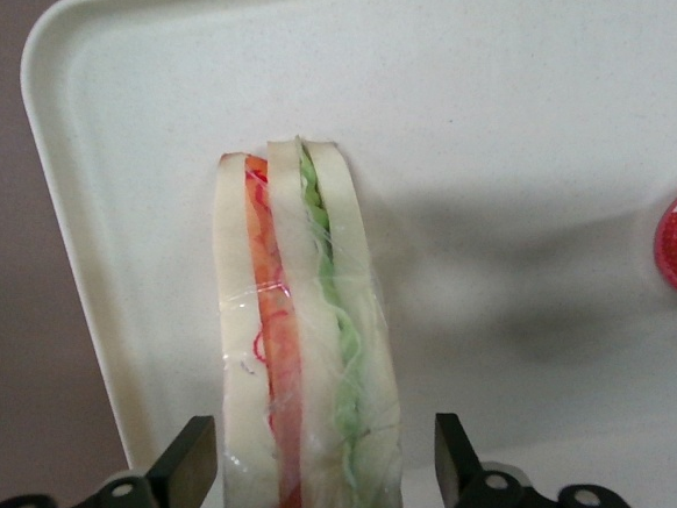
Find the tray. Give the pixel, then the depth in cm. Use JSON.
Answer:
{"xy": [503, 116], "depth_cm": 16.9}

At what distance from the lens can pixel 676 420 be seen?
0.621ft

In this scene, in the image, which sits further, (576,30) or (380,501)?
(576,30)

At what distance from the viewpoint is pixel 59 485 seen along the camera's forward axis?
0.741 feet

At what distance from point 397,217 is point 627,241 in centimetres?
9.2

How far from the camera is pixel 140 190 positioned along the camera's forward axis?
18.6 centimetres

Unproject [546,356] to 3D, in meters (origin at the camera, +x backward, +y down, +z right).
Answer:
(-0.188, 0.044, 0.089)

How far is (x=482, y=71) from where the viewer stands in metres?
0.166

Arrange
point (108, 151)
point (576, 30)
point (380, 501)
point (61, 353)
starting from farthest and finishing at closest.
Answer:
point (61, 353), point (108, 151), point (576, 30), point (380, 501)

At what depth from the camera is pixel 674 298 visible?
0.585 ft

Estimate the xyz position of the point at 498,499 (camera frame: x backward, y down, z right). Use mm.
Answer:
(-97, 54, 35)

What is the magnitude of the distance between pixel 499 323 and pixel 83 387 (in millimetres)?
191

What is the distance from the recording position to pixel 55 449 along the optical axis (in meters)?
0.221

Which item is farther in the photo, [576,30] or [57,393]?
[57,393]

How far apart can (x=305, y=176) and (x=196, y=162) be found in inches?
2.03

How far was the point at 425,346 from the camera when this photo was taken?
192 mm

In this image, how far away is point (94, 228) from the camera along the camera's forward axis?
7.45 inches

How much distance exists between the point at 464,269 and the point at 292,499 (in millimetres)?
112

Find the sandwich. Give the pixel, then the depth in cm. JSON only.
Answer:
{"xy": [305, 349], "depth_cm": 12.2}
